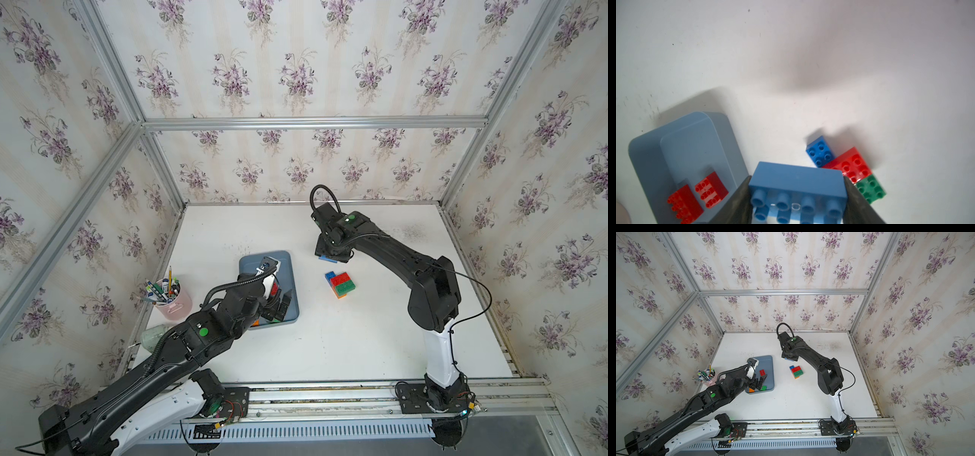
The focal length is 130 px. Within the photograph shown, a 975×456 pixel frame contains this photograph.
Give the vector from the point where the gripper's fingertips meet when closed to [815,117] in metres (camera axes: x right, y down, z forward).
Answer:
(0.029, -0.041, 0.107)

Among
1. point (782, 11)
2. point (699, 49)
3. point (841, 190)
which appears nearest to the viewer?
point (841, 190)

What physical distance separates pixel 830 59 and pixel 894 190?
0.214 meters

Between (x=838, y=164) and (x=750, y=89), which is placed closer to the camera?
(x=838, y=164)

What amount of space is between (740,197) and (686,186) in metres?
0.277

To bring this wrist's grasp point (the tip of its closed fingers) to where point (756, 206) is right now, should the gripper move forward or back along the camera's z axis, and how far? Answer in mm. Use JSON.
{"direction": "back", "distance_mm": 17}

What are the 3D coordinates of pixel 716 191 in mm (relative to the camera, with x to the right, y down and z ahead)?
(-142, 133, 221)

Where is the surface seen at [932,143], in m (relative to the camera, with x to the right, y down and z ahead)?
(0.196, 0.044, 0.181)

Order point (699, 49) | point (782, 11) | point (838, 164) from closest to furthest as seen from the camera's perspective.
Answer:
1. point (838, 164)
2. point (782, 11)
3. point (699, 49)

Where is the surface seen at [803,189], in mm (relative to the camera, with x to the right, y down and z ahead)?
(4, 45, 77)

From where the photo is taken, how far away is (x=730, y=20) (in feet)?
0.686

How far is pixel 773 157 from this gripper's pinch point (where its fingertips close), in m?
0.135

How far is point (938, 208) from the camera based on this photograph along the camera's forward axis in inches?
7.43

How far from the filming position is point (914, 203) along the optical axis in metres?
0.193

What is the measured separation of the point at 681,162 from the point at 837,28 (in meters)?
0.366

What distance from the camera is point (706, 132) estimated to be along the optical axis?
0.773ft

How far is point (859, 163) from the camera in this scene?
6.40 inches

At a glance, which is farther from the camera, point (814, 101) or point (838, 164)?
point (814, 101)

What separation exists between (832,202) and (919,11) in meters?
0.244

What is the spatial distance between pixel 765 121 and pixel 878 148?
0.184m

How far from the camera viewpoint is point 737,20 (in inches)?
8.16

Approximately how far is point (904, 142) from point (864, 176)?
3.30 inches

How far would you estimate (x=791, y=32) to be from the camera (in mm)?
196

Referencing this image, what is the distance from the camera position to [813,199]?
76mm

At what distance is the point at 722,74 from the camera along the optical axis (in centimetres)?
22.1

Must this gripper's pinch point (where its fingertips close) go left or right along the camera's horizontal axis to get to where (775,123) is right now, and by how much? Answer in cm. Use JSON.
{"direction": "left", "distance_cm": 3.6}

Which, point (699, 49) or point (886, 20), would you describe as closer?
point (886, 20)
